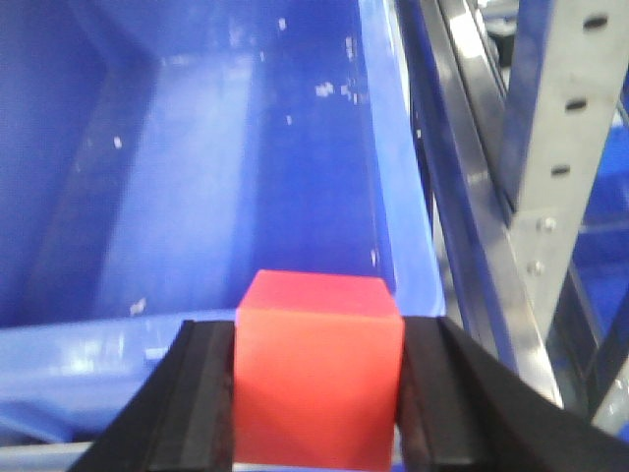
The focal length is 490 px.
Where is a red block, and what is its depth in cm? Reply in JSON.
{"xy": [319, 338], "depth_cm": 9.3}
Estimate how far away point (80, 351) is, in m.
0.193
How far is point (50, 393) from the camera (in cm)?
19.7
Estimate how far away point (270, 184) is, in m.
0.456
